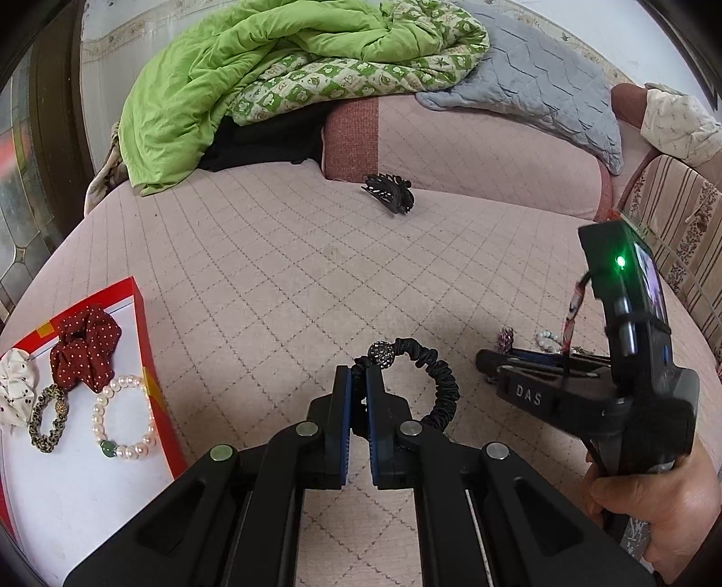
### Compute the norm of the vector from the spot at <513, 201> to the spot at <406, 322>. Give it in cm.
48.3 centimeters

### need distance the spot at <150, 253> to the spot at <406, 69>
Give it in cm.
53.9 centimeters

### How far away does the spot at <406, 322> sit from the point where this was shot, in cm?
24.1 centimeters

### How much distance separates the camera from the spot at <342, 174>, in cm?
50.2 centimeters

